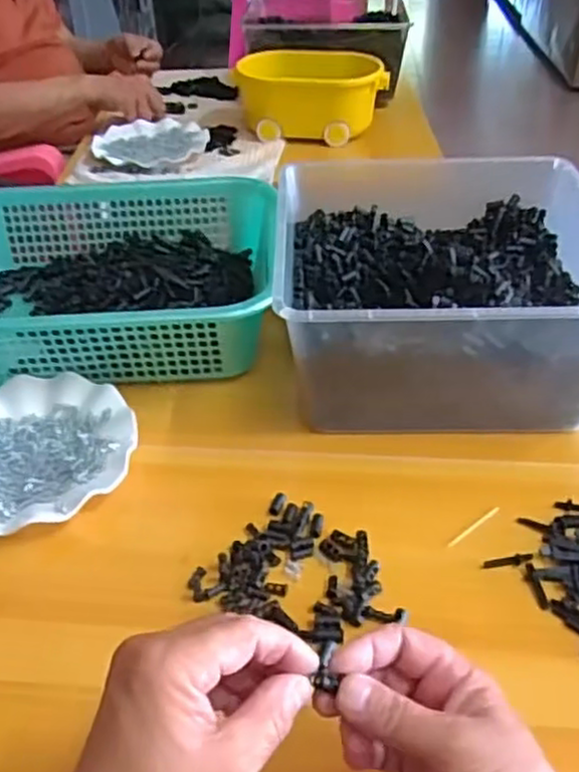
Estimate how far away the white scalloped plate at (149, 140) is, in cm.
117.2
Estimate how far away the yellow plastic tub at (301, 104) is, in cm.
116.7
